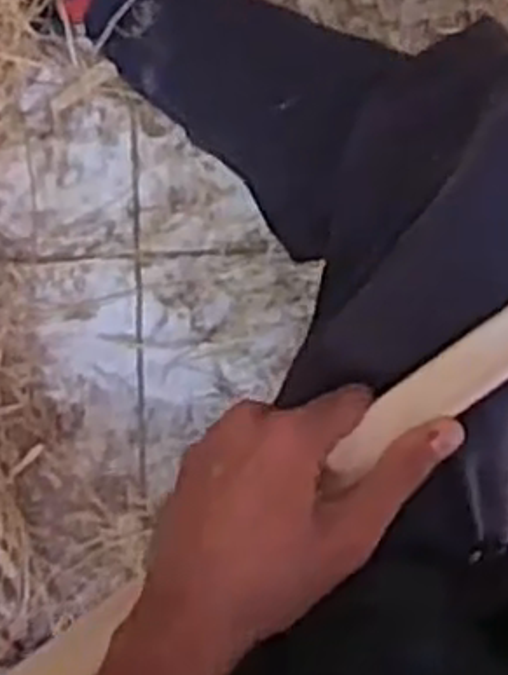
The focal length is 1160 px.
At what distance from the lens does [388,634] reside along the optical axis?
513mm

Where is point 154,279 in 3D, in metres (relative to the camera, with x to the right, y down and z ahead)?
(-0.090, -0.052, 1.055)

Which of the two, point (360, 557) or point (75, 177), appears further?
point (75, 177)

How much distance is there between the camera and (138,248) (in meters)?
1.057

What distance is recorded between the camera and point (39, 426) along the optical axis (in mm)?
1053

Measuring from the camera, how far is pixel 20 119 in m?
1.057

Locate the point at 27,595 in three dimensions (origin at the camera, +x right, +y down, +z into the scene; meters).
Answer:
(-0.199, 0.227, 1.037)

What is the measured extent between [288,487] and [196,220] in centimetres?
58.7

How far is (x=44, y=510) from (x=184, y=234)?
276mm

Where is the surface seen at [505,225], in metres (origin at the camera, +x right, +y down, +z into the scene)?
(0.124, -0.055, 0.568)

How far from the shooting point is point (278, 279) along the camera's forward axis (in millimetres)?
1045

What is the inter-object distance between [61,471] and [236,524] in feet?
1.900

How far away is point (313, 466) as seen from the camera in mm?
503

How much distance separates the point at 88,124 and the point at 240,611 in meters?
0.672

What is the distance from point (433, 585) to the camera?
20.25 inches

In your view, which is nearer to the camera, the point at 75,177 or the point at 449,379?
the point at 449,379

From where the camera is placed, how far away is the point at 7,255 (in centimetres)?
106.8

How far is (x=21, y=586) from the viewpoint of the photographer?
1038 millimetres

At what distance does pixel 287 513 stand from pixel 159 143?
632mm

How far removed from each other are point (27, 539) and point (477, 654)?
614 mm
